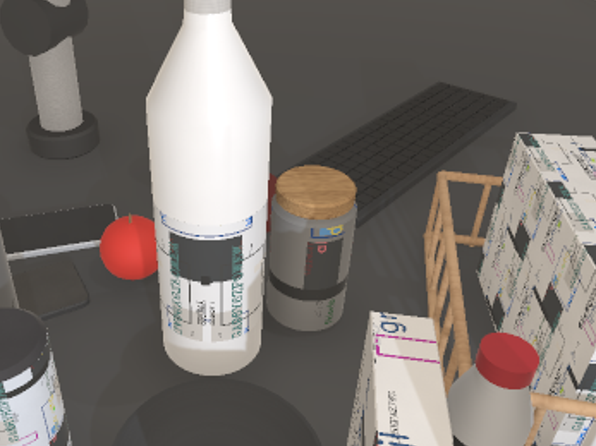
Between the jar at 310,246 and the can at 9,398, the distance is 0.25 m.
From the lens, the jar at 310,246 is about 0.51 m away.
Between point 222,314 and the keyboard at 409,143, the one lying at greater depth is the keyboard at 409,143.
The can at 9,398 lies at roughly 0.35 m from the camera.
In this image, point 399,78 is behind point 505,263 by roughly 0.52 m.
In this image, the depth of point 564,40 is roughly 1.30 m.
